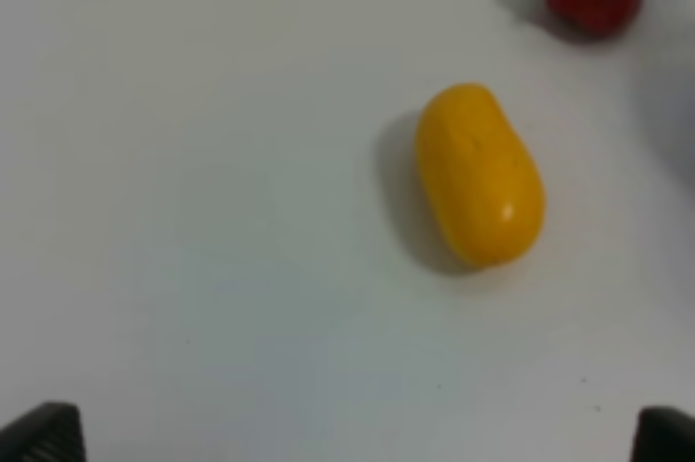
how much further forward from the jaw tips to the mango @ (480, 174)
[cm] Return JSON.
{"answer_cm": 24.9}
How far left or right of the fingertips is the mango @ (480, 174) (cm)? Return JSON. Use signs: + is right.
{"right_cm": 7.3}
